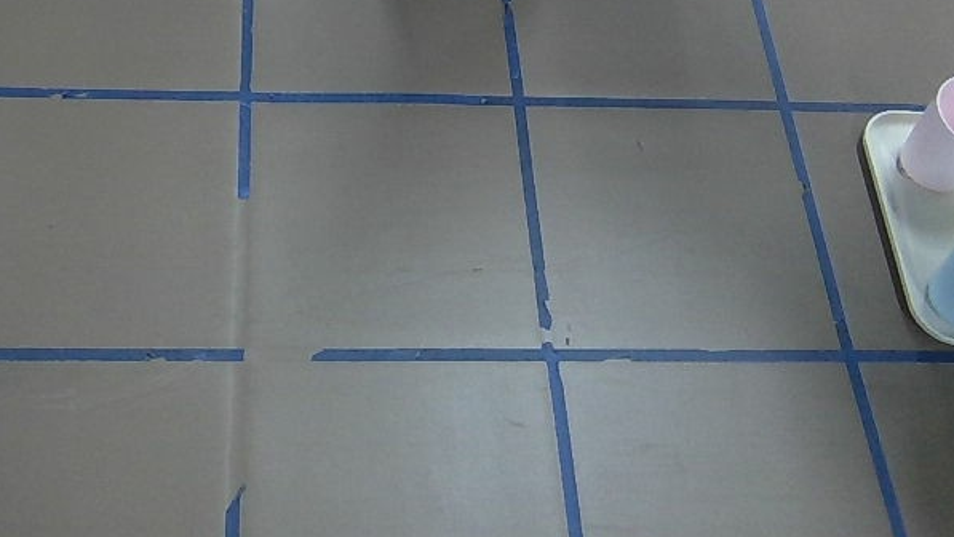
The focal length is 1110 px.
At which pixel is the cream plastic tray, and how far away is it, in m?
(924, 226), 0.936 m
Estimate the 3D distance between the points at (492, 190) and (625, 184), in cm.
11.4
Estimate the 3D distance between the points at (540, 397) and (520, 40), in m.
0.340
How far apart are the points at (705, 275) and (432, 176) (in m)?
0.236
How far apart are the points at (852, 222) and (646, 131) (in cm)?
18.5
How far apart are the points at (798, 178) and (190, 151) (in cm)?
51.9
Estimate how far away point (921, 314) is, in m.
0.890
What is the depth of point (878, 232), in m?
0.933
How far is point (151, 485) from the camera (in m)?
0.800
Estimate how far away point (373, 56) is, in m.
1.001
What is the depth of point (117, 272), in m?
0.880
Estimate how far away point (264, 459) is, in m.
0.813
